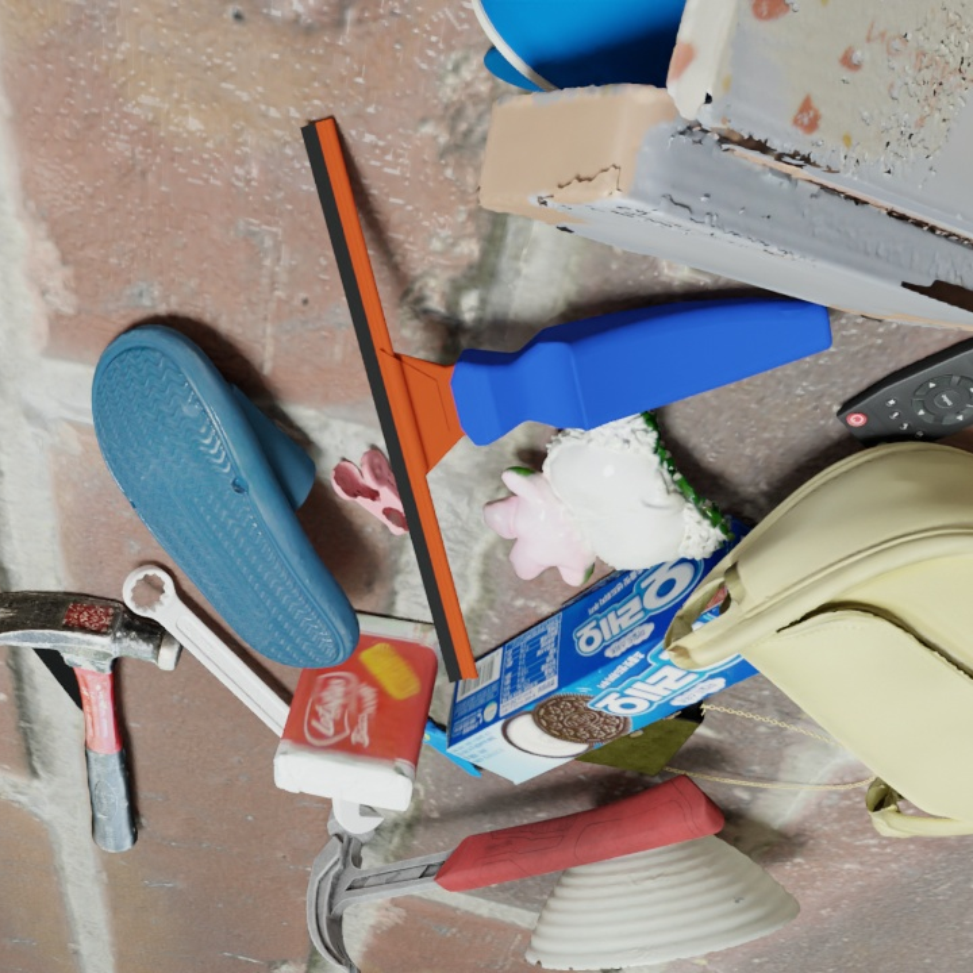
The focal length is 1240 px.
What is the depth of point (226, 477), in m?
0.61
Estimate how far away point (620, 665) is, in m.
0.64
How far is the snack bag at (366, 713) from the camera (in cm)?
70.4
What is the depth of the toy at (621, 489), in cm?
59.1
